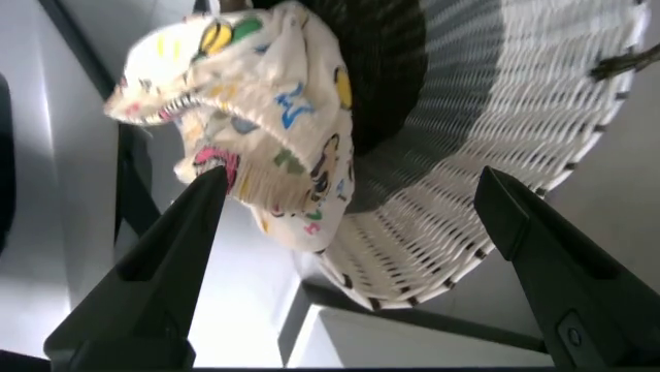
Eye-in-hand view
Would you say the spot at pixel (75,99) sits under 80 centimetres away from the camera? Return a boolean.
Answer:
true
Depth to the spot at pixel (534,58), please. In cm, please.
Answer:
33.1
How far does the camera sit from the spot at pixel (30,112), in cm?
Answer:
32.4
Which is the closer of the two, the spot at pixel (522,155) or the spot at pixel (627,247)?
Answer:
spot at pixel (522,155)
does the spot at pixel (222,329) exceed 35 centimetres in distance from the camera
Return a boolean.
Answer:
true
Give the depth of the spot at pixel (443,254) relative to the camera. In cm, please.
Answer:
27.4
